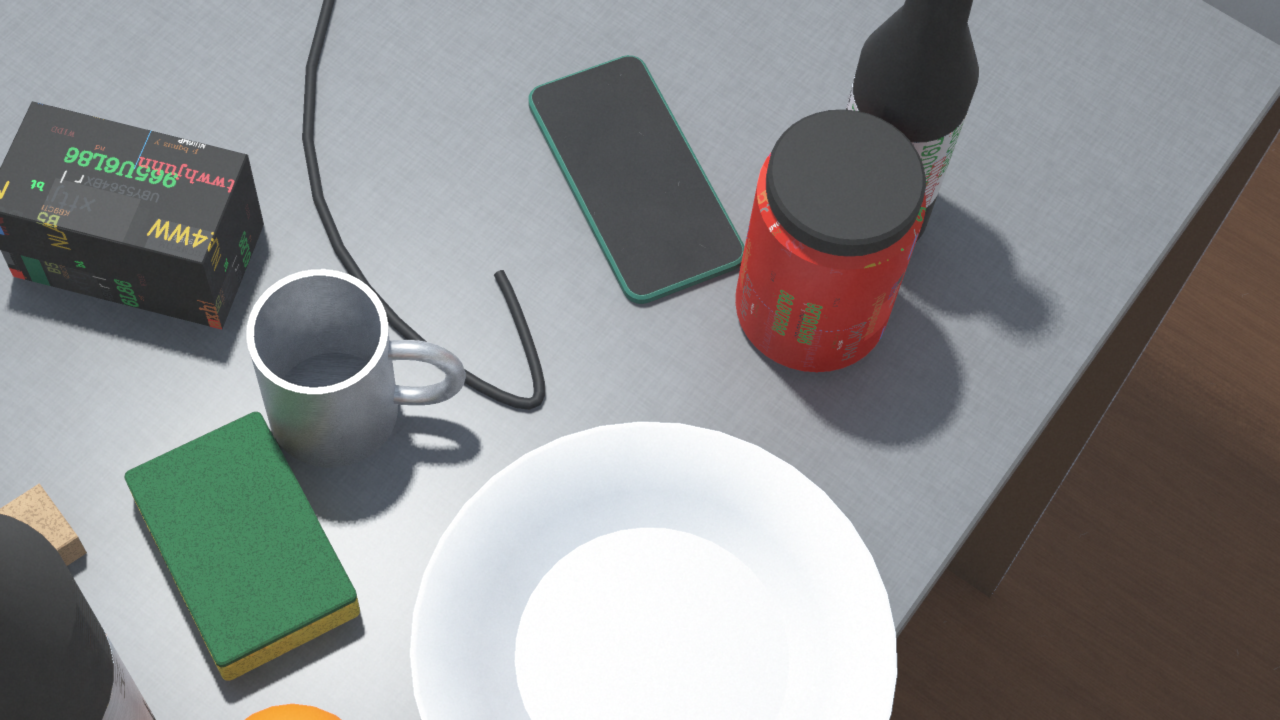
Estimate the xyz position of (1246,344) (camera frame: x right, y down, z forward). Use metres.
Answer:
(0.654, -0.017, 2.142)

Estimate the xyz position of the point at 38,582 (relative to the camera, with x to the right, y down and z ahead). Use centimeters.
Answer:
(-22.1, 8.2, 72.9)

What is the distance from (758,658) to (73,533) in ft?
1.127

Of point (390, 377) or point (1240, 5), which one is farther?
point (1240, 5)

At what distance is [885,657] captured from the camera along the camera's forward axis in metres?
0.971

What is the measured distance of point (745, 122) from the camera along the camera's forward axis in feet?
3.720

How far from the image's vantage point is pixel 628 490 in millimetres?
1017

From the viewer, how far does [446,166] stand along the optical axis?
3.642ft

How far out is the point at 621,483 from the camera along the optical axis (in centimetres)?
101.7

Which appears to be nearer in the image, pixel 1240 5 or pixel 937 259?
pixel 937 259

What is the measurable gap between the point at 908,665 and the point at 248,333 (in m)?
1.144

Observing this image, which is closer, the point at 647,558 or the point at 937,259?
the point at 647,558

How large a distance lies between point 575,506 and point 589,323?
0.365 ft

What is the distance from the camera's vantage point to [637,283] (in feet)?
3.523

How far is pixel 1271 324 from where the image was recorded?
2.155 meters

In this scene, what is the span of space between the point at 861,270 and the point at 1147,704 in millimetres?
1137

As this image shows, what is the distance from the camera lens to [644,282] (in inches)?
42.30

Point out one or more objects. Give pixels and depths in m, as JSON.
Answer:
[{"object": "phone", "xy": [636, 179], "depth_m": 1.103}, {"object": "mug", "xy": [329, 350], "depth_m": 1.048}]
